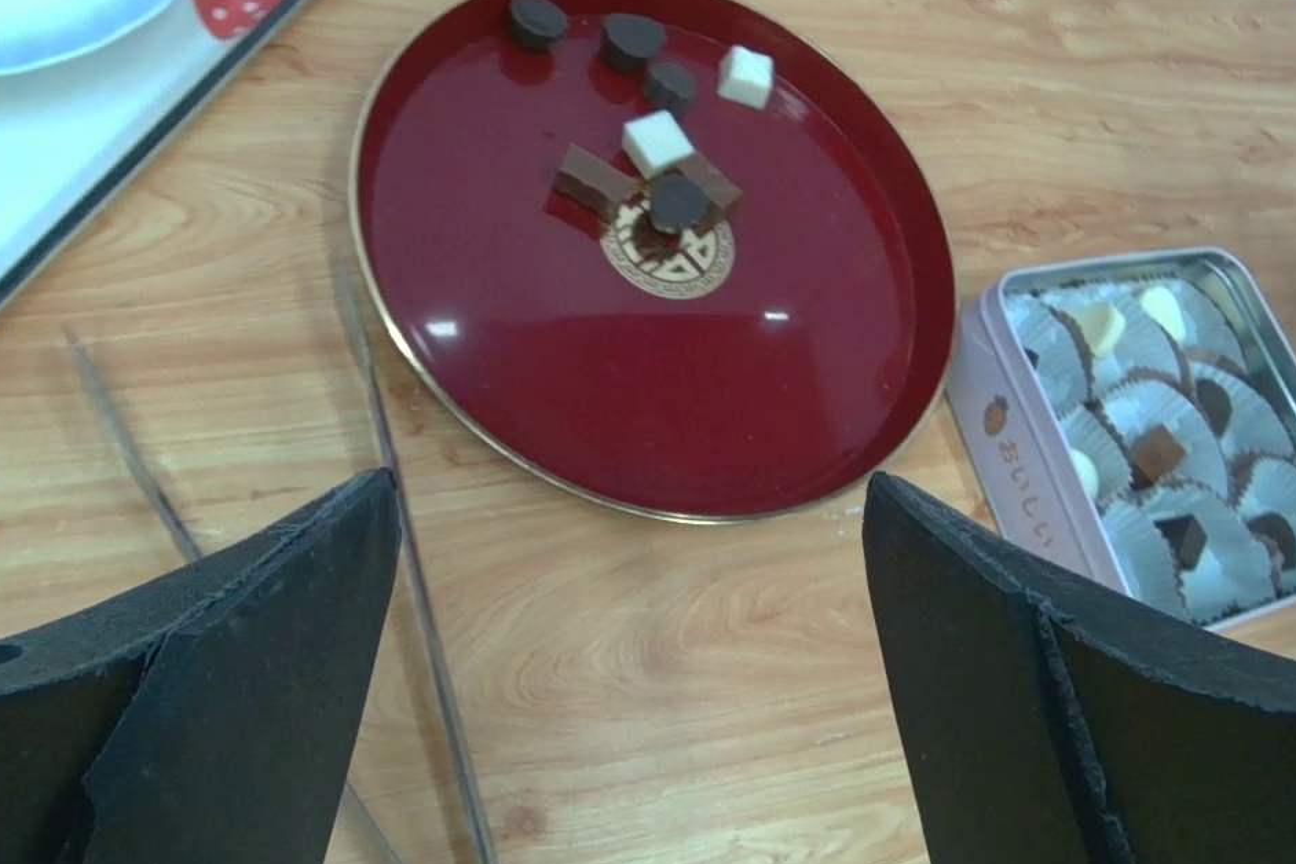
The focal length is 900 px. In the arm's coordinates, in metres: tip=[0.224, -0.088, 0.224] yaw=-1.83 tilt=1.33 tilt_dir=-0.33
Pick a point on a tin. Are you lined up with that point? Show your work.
Tin: at (978, 402)
Going straight down, the gripper lands at: (460, 668)
Offset right in the picture: about 0.239 m
Offset up in the picture: about 0.137 m
Picture right, in the arm's axes = (cos(yaw), sin(yaw)) = (cos(-1.83), sin(-1.83)) = (-0.256, -0.967)
Picture up, in the arm's axes = (-sin(yaw), cos(yaw)) = (0.967, -0.256)
Move = offset right * picture right + offset up * picture up = 0.239 * (-0.256, -0.967) + 0.137 * (0.967, -0.256) = (0.071, -0.266) m
Target = tip + move = (0.224, -0.088) + (0.071, -0.266) = (0.295, -0.354) m
Distance to move = sqrt(0.071^2 + (-0.266)^2) = 0.275 m
Lined up (within 0.02 m)? 0.275 >= 0.02, so no
